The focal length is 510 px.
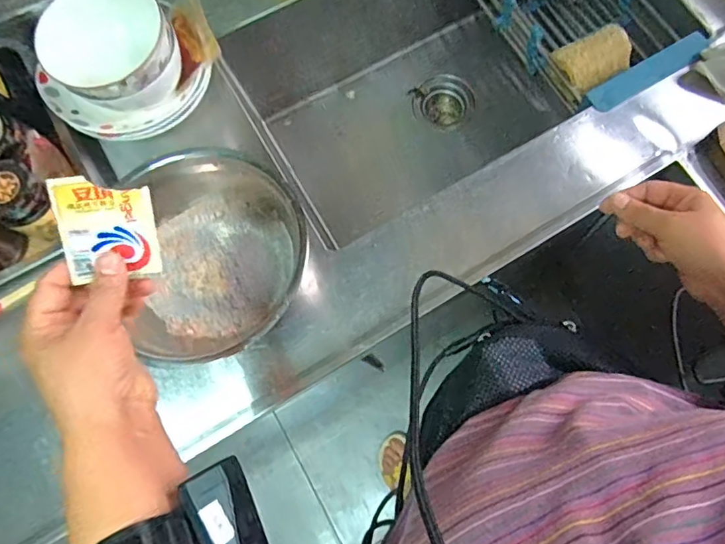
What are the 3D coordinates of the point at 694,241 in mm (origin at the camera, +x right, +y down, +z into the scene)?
(256, -23, 355)

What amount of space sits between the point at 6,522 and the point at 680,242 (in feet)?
2.467

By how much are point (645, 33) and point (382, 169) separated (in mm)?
488

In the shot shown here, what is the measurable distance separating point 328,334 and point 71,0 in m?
0.465

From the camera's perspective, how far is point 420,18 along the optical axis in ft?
2.797

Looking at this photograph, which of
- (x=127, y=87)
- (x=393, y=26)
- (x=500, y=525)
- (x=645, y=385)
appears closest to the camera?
(x=500, y=525)

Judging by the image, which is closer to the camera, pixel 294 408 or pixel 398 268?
pixel 398 268

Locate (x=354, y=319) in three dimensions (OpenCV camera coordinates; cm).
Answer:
(-0.3, 5.5, 61.3)

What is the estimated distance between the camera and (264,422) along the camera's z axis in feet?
4.430

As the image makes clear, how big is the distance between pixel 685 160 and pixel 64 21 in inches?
29.70

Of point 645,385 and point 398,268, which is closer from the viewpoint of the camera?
point 645,385

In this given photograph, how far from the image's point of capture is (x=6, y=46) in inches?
27.66

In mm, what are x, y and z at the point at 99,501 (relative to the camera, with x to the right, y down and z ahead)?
(-152, 137, 342)

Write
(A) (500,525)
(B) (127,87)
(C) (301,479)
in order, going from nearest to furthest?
1. (A) (500,525)
2. (B) (127,87)
3. (C) (301,479)

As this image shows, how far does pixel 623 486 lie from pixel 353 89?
834 millimetres

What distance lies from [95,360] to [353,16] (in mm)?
675

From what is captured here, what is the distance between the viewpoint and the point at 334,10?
81.3cm

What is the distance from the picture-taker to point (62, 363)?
0.358m

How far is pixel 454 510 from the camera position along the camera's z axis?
0.256 m

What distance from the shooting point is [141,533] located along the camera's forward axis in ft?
1.079

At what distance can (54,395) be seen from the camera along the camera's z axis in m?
0.361

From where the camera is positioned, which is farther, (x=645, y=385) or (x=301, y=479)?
(x=301, y=479)

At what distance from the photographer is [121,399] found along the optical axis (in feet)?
1.212
